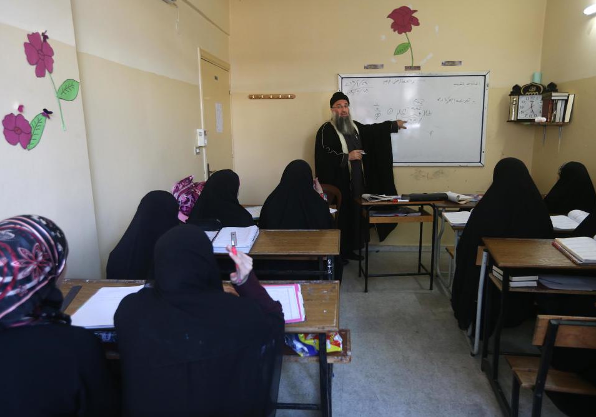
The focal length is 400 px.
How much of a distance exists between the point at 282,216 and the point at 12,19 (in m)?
1.73

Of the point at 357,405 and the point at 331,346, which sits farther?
the point at 357,405

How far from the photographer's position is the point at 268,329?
3.78 feet

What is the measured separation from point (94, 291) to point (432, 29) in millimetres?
4177

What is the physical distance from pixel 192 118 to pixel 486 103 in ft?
10.4

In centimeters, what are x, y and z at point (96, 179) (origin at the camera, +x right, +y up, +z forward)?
(-115, 17, 227)

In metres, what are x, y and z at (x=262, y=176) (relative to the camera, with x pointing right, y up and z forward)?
(-0.42, 0.38, 4.77)

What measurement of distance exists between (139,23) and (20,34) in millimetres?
1133

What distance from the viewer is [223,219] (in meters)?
2.61

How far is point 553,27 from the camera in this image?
13.3ft

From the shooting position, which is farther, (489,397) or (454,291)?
(454,291)

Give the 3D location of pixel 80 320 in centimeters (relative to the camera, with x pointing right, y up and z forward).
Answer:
(-77, -40, 141)

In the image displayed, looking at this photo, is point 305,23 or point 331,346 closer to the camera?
point 331,346

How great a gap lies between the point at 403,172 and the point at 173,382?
395 cm

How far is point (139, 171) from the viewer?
2.67 meters

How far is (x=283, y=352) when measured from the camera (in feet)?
5.18

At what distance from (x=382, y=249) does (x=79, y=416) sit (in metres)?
4.03

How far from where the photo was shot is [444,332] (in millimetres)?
2793

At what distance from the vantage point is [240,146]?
4734mm

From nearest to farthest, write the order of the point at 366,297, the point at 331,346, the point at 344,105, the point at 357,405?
the point at 331,346
the point at 357,405
the point at 366,297
the point at 344,105

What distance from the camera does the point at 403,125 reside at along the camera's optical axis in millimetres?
4451

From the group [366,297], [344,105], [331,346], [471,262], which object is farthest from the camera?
[344,105]

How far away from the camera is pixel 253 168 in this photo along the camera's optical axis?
4.77m
